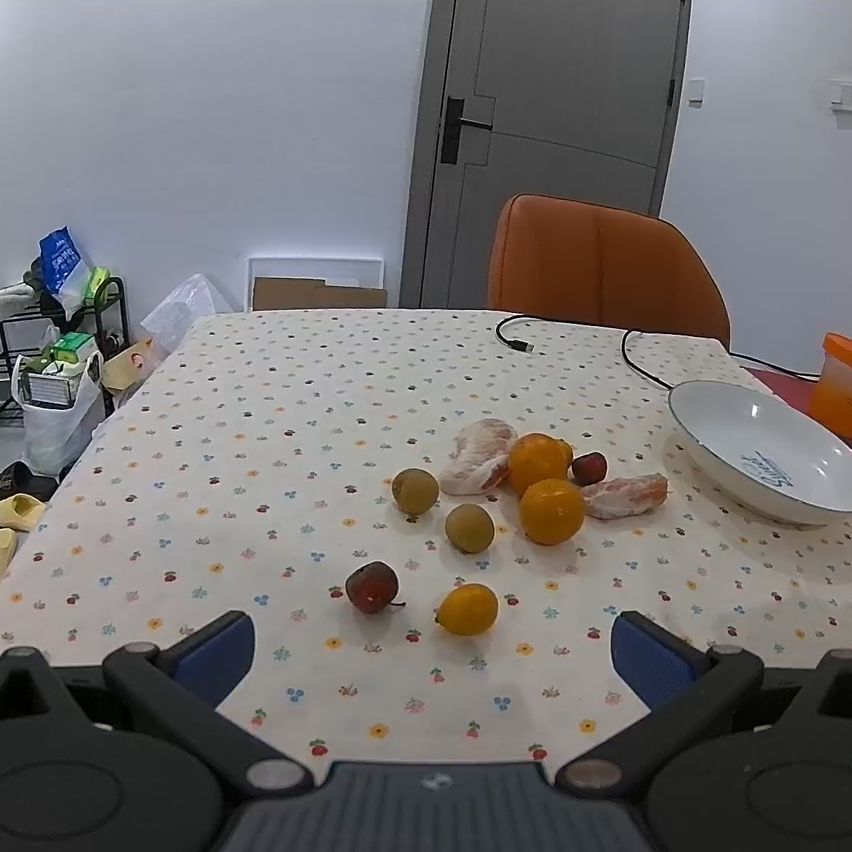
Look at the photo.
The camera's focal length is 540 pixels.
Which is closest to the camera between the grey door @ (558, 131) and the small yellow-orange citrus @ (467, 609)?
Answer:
The small yellow-orange citrus
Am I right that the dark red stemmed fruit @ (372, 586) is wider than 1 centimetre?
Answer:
Yes
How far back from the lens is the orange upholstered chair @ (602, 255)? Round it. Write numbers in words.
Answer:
Eighty centimetres
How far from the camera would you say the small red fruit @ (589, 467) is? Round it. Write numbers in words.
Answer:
Thirty-six centimetres
